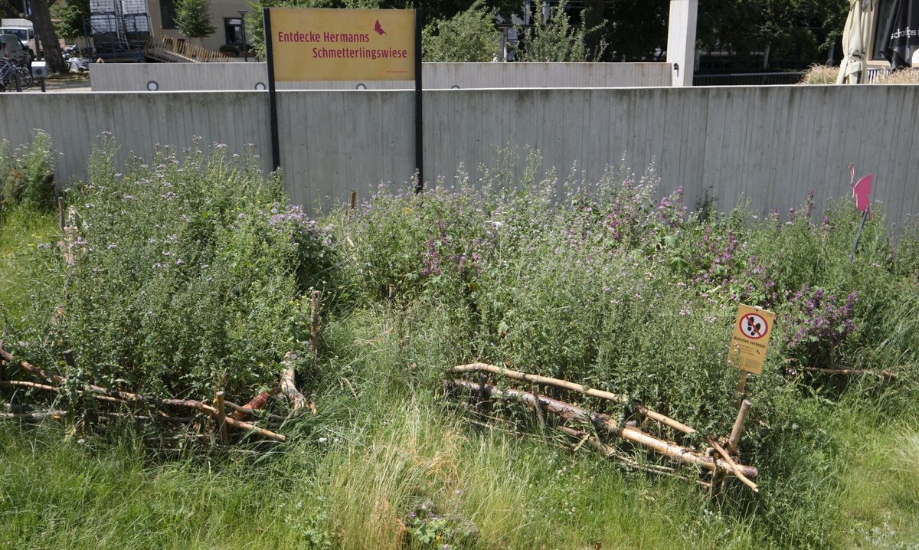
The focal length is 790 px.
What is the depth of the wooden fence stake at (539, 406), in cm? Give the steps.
Edges: (532, 383), (546, 435)
Real size ~ 27.0 cm
Size in pixels = sqrt((546 - 532)**2 + (435 - 383)**2) = 54 px
Distance = focal length * real size / size in pixels = 790 * 27.0 / 54 = 395.0 cm
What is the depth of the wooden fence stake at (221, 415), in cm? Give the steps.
Edges: (218, 391), (222, 444)
Real size ~ 24.0 cm
Size in pixels = sqrt((222 - 218)**2 + (444 - 391)**2) = 53 px
Distance = focal length * real size / size in pixels = 790 * 24.0 / 53 = 357.7 cm
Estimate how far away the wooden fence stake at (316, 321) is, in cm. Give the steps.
Edges: (316, 289), (314, 354)
Real size ~ 34.9 cm
Size in pixels = sqrt((316 - 314)**2 + (354 - 289)**2) = 65 px
Distance = focal length * real size / size in pixels = 790 * 34.9 / 65 = 424.2 cm
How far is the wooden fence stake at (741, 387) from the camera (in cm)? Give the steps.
Edges: (744, 370), (736, 408)
Real size ~ 18.3 cm
Size in pixels = sqrt((744 - 736)**2 + (408 - 370)**2) = 39 px
Distance = focal length * real size / size in pixels = 790 * 18.3 / 39 = 370.7 cm
